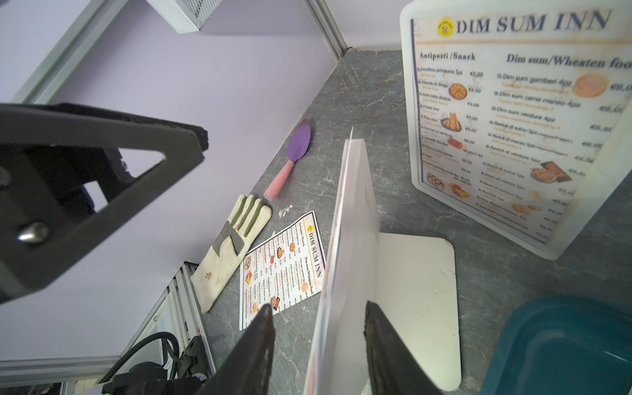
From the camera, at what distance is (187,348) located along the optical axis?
1.476ft

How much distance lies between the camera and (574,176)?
0.163 metres

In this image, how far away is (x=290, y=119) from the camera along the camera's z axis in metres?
0.627

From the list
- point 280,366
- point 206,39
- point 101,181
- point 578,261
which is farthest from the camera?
point 206,39

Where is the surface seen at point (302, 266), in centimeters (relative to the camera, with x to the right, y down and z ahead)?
(-2.7, 12.3, 39.0)

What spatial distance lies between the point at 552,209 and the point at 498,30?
148mm

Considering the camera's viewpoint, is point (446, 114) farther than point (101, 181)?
Yes

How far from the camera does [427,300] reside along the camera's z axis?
26.2 cm

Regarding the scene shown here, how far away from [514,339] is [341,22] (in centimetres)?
66.3

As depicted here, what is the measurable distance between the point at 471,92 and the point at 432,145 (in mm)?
76

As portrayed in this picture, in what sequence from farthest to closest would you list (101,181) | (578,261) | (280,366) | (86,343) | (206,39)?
(86,343)
(206,39)
(280,366)
(578,261)
(101,181)

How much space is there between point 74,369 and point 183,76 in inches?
26.78

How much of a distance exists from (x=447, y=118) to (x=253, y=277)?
1.347 ft

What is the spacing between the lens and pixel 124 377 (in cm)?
30.4

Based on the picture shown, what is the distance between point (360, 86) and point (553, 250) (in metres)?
0.430

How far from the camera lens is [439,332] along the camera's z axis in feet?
0.804

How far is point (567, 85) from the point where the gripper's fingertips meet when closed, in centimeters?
19.5

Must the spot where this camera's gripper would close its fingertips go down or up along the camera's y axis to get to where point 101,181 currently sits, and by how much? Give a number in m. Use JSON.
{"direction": "up", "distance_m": 0.056}

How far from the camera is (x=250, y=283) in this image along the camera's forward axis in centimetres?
44.2

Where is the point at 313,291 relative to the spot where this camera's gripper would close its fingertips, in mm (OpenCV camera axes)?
(-6, 99, 260)

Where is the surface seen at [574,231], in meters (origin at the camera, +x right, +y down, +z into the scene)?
(0.217, 0.032, 0.187)

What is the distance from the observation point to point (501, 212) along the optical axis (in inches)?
9.28

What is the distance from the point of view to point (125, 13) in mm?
383

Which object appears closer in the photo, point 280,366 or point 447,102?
point 447,102

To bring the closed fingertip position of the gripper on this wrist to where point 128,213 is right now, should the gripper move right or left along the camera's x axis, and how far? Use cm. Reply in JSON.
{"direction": "left", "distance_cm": 7.9}

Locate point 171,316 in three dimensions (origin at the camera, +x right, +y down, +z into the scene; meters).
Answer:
(-0.356, 0.283, 0.537)

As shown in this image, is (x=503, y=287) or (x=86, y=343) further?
(x=86, y=343)
